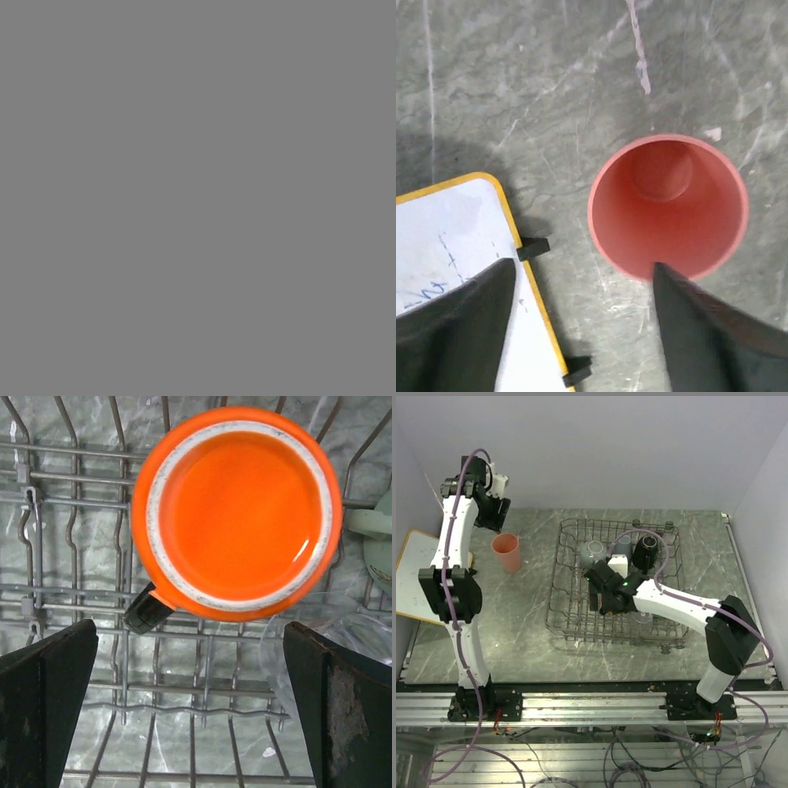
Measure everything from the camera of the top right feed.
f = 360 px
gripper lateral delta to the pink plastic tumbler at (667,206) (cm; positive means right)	6.9
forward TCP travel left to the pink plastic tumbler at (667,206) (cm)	13.3
